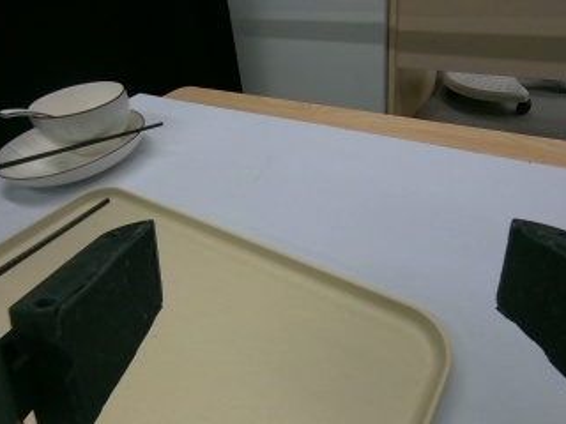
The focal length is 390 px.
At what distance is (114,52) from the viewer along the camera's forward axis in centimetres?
123.5

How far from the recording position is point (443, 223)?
0.311 m

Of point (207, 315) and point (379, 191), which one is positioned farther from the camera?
point (379, 191)

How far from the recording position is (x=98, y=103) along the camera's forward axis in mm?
515

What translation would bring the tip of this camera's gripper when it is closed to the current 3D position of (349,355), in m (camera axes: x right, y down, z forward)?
(0.028, 0.080, 0.117)

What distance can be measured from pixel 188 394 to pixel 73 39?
122.8cm

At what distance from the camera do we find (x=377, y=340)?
23.5 cm

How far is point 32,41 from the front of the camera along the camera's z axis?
1.055 m

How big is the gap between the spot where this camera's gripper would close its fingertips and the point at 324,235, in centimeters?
20.9

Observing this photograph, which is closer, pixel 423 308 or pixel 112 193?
pixel 423 308

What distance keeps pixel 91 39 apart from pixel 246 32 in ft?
2.153

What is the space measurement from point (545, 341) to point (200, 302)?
23.4 cm

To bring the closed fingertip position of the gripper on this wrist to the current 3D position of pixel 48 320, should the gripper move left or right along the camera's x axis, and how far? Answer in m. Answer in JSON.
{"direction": "left", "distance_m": 0.049}

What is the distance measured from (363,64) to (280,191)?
123.0 centimetres

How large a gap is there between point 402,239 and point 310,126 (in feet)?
0.760

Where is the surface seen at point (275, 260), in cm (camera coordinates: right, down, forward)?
(-0.6, 3.7, 29.6)

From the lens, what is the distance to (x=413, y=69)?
155.6 cm

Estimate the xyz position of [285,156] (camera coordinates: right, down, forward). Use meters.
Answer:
(0.003, -0.062, 0.432)

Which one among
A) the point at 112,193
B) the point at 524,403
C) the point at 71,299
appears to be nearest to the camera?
the point at 71,299

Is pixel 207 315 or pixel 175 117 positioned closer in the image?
pixel 207 315

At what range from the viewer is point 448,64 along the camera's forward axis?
1.276 meters

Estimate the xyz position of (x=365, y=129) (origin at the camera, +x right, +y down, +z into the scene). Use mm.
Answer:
(102, -102, 473)

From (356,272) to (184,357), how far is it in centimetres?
13.1

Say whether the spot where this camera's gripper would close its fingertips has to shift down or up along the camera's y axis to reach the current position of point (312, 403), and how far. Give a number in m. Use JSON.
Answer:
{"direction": "down", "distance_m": 0.099}

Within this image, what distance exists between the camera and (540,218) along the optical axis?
299mm

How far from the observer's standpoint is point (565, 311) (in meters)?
0.072

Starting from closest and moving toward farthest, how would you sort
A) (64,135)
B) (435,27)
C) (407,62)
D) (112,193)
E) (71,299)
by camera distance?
(71,299) < (112,193) < (64,135) < (435,27) < (407,62)
